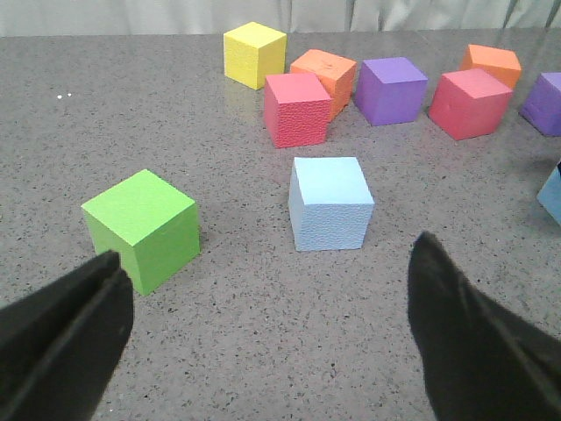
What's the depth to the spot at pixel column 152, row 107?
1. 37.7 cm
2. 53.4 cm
2. 53.4 cm

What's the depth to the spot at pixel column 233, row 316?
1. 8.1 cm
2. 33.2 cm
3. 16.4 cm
2. 33.2 cm

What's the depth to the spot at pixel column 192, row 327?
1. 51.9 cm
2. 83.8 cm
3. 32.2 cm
3. 32.2 cm

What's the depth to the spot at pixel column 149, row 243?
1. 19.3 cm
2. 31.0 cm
2. 31.0 cm

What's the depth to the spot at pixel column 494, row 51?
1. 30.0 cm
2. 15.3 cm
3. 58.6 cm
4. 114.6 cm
3. 58.6 cm

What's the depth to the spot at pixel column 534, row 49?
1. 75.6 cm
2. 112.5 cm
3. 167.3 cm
1. 75.6 cm

